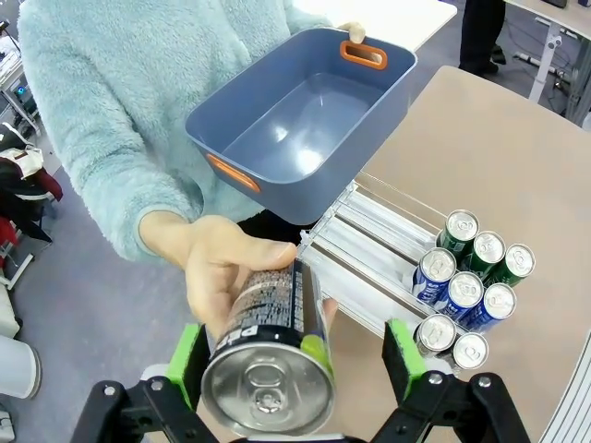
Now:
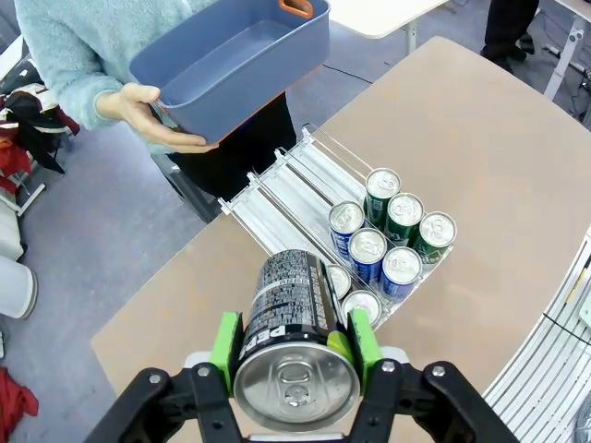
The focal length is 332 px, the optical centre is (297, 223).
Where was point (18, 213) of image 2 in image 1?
[7, 287]
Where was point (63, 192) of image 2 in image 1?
[53, 261]
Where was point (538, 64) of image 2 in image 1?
[511, 72]
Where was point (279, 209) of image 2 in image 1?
[341, 263]
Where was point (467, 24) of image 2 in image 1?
[438, 43]
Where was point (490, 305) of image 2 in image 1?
[554, 317]
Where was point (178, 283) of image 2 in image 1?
hidden
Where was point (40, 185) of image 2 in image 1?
[27, 255]
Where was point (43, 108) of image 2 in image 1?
[24, 174]
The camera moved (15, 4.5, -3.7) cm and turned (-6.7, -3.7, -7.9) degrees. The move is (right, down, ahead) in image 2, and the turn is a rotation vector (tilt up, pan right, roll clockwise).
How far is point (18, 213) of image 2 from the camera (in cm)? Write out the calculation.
Match in image 1: (7, 287)
Lens distortion: too large to triangulate
Depth by eye ≈ 204.7 cm
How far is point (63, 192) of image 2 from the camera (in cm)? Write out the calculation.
Match in image 1: (53, 261)
Lens distortion: too large to triangulate
Depth by eye ≈ 207.5 cm
